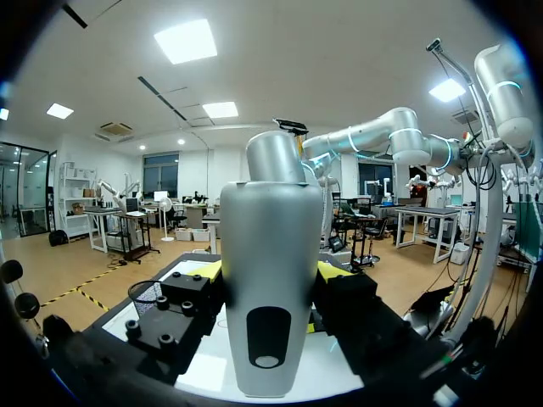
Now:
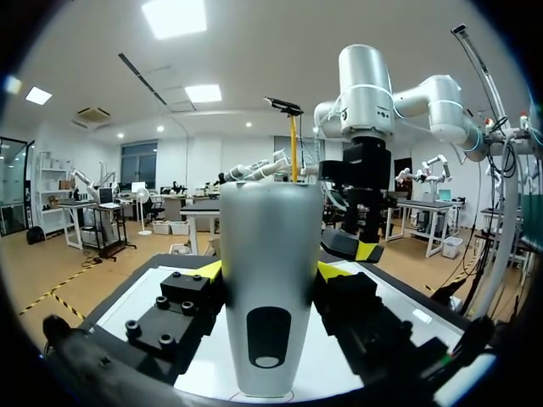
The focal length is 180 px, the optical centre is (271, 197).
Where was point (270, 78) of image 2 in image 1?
[281, 94]
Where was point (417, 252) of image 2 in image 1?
[426, 258]
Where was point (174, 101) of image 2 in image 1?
[193, 117]
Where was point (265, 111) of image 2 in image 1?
hidden
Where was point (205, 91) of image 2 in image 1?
[222, 108]
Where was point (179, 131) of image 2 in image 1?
[199, 143]
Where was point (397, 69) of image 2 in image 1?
[400, 79]
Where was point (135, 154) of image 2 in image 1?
[157, 165]
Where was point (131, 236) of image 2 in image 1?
[154, 242]
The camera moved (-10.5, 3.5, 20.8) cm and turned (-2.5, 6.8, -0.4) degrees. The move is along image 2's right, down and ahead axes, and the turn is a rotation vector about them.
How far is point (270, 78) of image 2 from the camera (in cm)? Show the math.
Same point in image 1: (281, 94)
Lens distortion: too large to triangulate
Depth ~ 230.8 cm
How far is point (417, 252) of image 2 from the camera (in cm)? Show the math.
Same point in image 1: (426, 258)
Lens distortion: too large to triangulate
Depth ~ 206.8 cm
